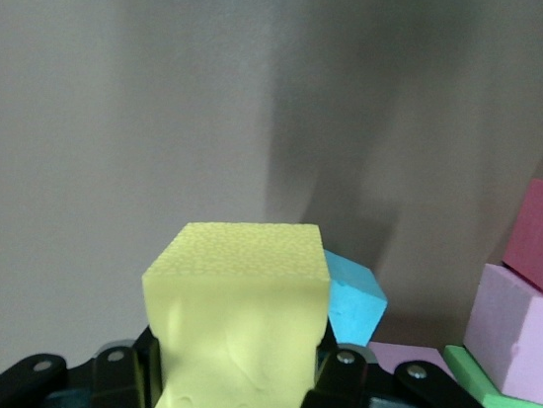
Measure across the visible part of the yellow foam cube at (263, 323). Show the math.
Real size ~ 5.7 cm
Edge pixels: (149, 323), (326, 323)
Size in pixels = 326 - 149 = 177 px
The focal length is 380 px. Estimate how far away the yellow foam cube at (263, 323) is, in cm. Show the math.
Distance = focal length * real size / size in pixels = 380 * 5.7 / 177 = 12.2 cm
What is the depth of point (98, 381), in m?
0.103
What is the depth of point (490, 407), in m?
0.219
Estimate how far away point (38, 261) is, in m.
0.298
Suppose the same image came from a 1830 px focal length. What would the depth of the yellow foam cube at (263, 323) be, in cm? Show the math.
Distance = focal length * real size / size in pixels = 1830 * 5.7 / 177 = 58.9 cm
